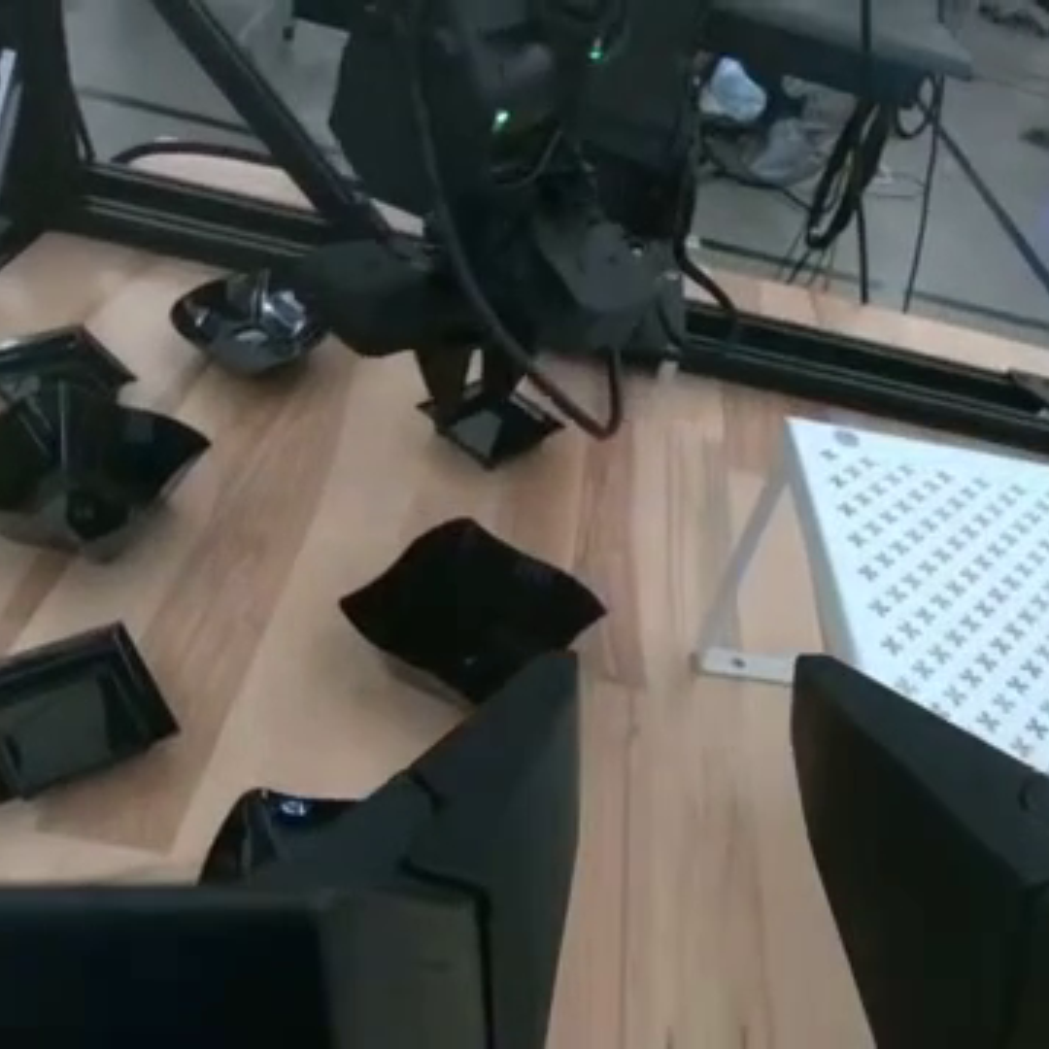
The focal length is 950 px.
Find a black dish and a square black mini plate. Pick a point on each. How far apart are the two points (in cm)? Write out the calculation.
Black dish: at (470, 607), depth ≈ 41.7 cm
Square black mini plate: at (62, 712), depth ≈ 35.3 cm
Difference across the image ≈ 14.8 cm
Depth difference = 41.7 - 35.3 = 6.4 cm
Total distance = √(difference across the image² + depth difference²) = √(14.8² + 6.4²) = 16.1 cm
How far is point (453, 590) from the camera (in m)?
0.418
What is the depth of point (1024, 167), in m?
4.599
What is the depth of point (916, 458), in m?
0.373
